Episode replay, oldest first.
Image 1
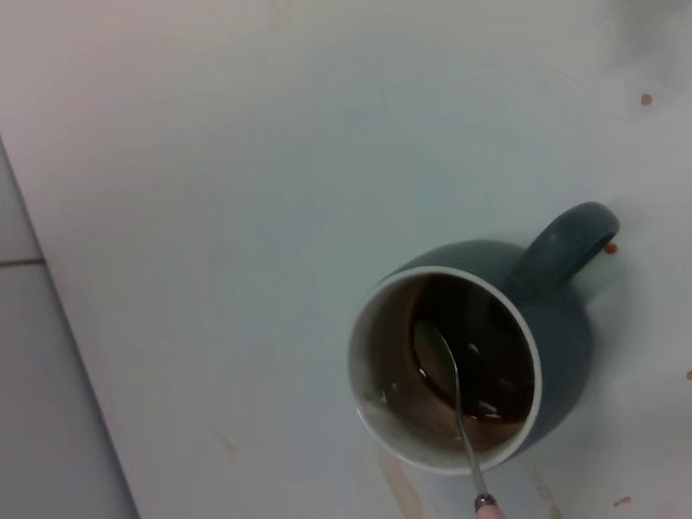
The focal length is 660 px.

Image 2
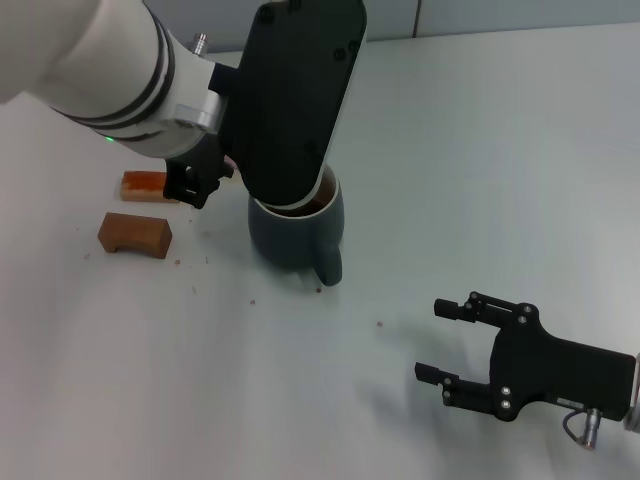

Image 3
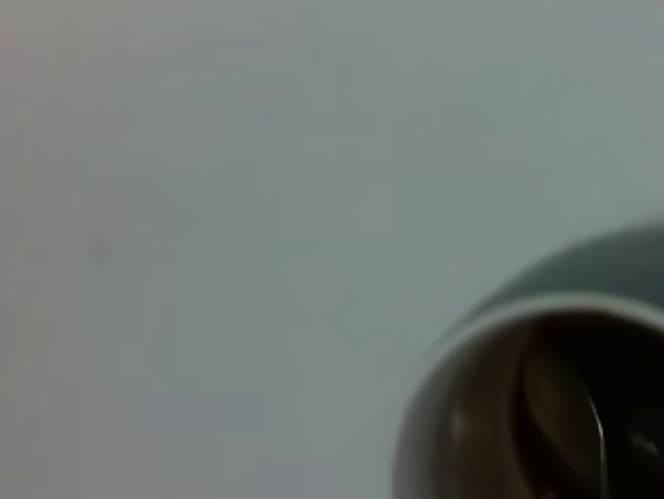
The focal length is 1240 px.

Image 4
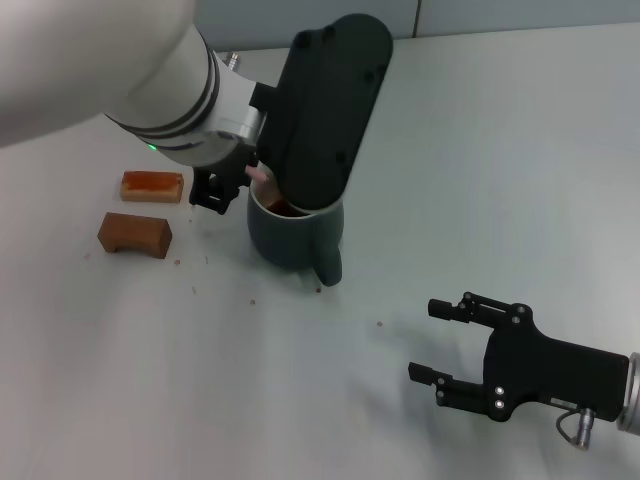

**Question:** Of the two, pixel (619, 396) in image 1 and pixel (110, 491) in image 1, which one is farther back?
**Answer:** pixel (110, 491) in image 1

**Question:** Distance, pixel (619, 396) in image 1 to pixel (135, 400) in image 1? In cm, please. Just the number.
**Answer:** 30.0

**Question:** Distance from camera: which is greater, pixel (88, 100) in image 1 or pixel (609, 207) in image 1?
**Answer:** pixel (88, 100) in image 1

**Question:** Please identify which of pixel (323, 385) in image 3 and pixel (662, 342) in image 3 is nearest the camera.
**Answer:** pixel (662, 342) in image 3

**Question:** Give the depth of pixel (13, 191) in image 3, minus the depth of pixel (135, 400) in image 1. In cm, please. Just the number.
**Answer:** -5.8

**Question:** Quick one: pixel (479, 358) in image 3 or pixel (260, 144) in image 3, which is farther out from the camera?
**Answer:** pixel (260, 144) in image 3

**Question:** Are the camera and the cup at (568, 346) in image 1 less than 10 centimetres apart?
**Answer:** no

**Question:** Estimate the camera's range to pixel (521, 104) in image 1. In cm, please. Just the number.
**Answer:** 30.6

